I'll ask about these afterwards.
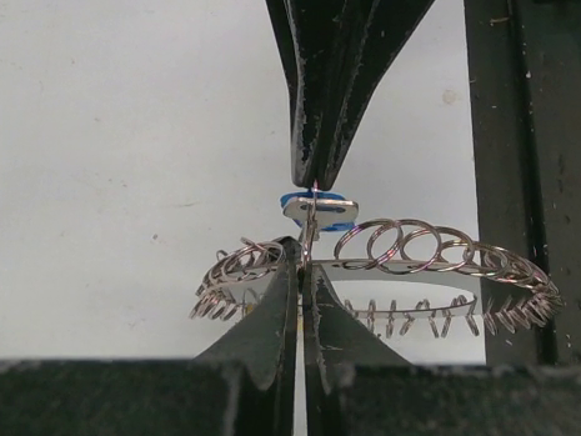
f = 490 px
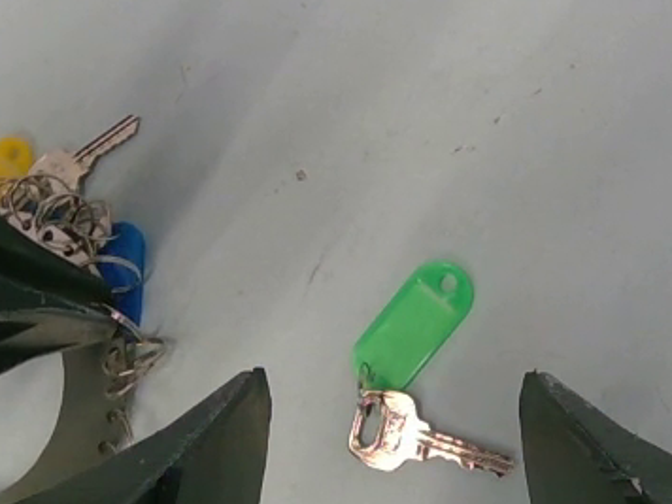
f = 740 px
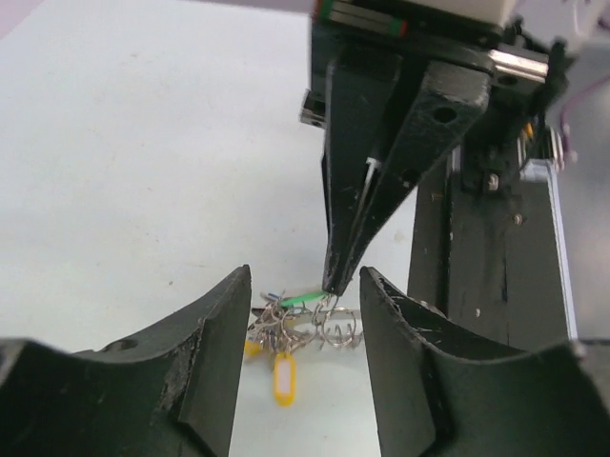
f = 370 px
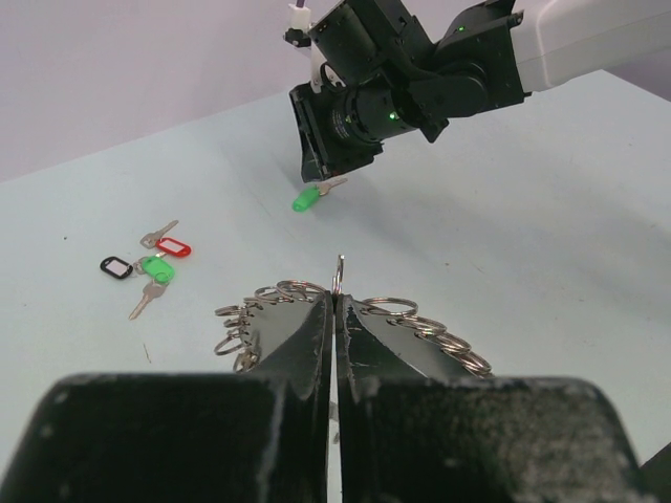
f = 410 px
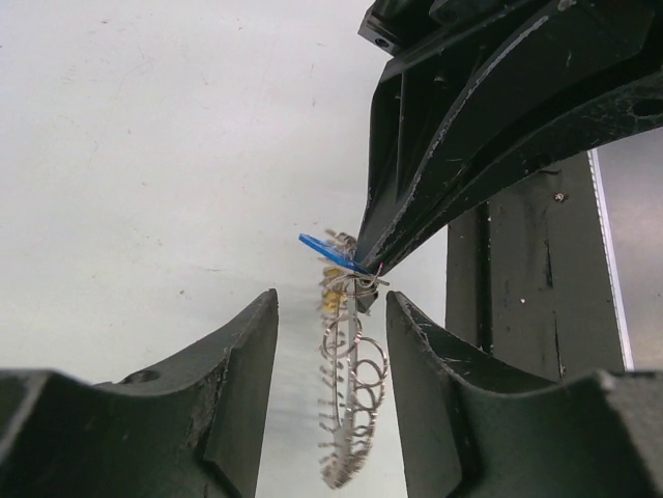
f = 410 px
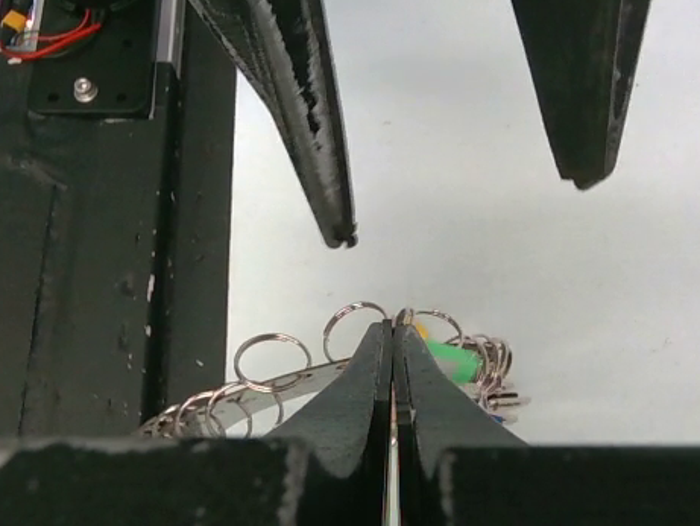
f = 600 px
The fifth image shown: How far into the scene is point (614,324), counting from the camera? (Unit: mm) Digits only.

375

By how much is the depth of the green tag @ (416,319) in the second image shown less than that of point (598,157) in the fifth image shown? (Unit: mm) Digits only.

230

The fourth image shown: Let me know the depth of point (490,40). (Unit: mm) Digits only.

276

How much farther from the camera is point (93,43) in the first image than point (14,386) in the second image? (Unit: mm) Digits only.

186

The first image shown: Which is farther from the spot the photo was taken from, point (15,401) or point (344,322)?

point (344,322)

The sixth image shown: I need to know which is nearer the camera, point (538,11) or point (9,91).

point (538,11)

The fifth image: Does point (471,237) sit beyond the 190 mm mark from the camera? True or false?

True

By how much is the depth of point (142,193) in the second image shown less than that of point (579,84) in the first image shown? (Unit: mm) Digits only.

58

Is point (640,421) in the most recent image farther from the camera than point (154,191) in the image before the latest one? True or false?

False

